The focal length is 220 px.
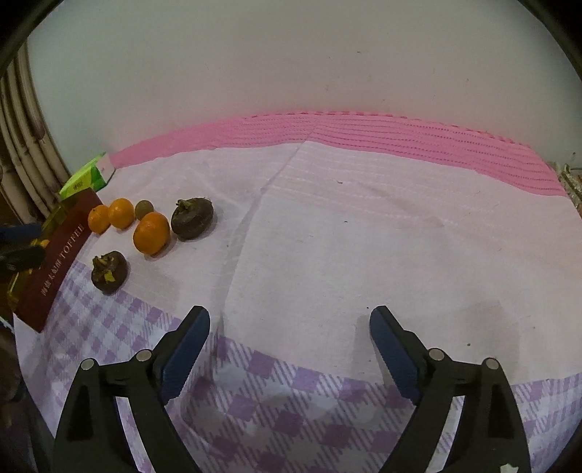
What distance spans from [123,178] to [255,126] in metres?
0.285

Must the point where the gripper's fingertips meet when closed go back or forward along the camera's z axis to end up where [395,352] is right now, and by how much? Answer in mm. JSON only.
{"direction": "back", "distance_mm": 48}

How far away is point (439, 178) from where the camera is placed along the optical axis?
0.193 metres

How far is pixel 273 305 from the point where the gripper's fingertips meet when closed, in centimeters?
1.2

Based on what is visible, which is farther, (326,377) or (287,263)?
(287,263)

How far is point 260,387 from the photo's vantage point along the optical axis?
10.3 cm

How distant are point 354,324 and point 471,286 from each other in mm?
91

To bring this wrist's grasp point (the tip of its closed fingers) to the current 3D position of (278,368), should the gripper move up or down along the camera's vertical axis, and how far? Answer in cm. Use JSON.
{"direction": "down", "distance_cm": 2.9}

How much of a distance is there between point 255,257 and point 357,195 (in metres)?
0.105

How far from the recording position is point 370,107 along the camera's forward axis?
32.5 centimetres

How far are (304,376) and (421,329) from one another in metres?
0.073

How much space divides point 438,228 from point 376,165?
0.102m

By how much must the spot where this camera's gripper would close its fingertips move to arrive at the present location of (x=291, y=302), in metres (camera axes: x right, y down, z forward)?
(0.000, -0.003, 0.006)

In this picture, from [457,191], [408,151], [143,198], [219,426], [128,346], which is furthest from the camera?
[143,198]

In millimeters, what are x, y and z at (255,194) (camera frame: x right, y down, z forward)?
(-32, -51, 210)

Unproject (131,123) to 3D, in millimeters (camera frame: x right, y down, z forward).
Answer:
(-466, -366, 467)

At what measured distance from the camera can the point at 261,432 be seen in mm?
87

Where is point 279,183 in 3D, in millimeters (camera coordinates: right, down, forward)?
(-9, -63, 213)

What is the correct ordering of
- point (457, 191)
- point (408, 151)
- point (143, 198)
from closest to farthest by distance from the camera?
point (457, 191)
point (408, 151)
point (143, 198)

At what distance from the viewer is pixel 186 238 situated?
18.9cm

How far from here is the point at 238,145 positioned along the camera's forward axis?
307 mm

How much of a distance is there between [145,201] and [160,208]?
0.070 ft

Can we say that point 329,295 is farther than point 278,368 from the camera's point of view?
Yes

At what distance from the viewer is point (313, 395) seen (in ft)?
0.322

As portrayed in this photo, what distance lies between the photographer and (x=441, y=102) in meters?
0.262

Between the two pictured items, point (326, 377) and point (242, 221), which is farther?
point (242, 221)

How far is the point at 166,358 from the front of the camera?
2.65 inches
